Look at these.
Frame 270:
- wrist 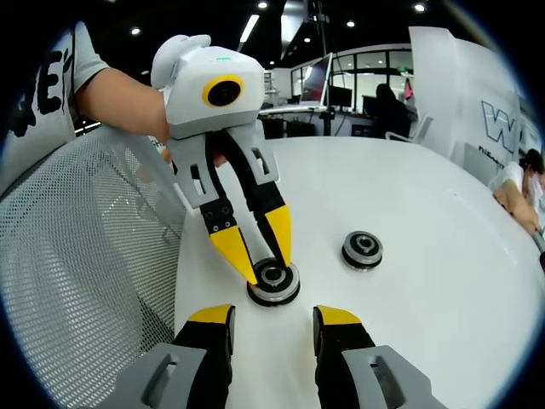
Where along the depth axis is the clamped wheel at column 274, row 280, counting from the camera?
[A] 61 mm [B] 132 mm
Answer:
[B]
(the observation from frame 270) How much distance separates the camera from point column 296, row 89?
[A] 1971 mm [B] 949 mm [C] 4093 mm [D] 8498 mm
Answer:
[C]
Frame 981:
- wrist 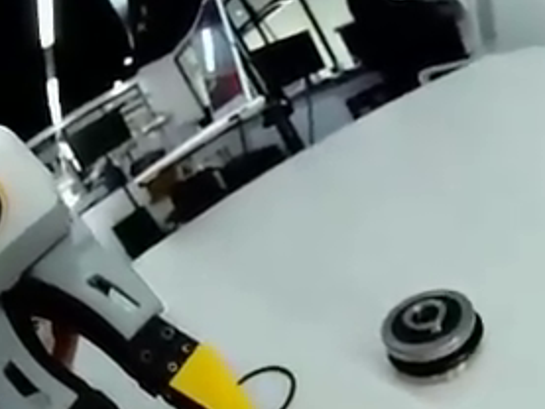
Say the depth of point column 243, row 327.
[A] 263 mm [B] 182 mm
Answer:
[A]
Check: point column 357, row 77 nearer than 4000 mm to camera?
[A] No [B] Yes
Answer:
[B]
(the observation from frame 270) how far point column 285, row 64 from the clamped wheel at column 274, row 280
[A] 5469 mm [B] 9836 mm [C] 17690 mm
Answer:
[A]
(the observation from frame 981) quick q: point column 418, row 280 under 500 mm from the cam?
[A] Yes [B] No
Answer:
[A]
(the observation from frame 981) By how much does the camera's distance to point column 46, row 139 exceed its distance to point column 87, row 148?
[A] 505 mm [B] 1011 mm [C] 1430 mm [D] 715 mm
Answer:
[B]
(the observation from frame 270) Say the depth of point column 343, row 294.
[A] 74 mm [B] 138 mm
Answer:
[B]
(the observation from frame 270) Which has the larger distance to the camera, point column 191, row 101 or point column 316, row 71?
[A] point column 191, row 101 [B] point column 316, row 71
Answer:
[B]
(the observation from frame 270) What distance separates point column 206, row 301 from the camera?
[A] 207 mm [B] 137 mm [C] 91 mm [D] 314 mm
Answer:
[B]
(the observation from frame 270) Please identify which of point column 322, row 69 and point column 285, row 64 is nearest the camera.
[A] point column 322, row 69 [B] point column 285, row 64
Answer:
[A]
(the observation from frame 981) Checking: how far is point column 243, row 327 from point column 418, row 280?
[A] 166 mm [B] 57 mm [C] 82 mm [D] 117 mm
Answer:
[D]
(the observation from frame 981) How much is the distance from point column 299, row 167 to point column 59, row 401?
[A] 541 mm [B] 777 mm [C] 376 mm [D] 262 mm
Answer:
[A]
